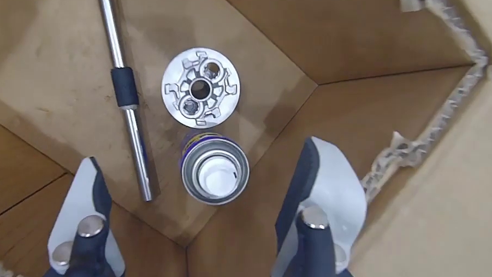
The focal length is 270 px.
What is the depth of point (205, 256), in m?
0.240
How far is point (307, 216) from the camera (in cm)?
8.2
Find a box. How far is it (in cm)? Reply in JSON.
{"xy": [361, 35], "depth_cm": 15.7}
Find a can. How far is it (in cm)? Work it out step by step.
Pixel: (213, 164)
Edge pixels: (208, 203), (220, 134)
Size in pixels = √((220 − 208)² + (203 − 134)²) = 70 px
True size ≈ 4.7 cm
Distance from the camera = focal length × true size ÷ size in pixels = 270 × 4.7 ÷ 70 = 18.1 cm
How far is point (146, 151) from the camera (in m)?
0.250
